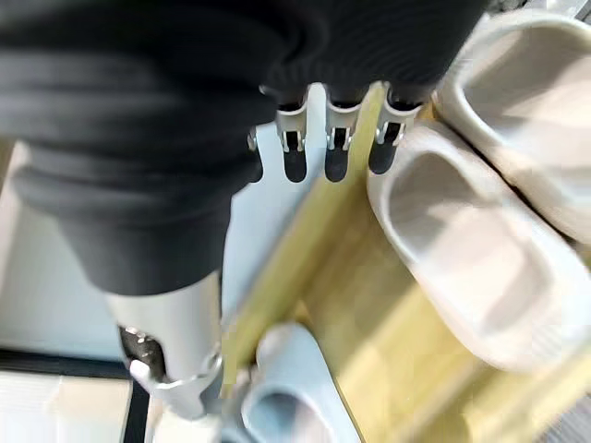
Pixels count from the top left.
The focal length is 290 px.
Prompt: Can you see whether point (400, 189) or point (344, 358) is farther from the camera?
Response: point (344, 358)

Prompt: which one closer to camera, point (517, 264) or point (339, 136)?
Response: point (339, 136)

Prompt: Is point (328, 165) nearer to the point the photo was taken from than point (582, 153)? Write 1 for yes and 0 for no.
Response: 1

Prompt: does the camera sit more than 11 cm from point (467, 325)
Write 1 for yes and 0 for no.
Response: 1

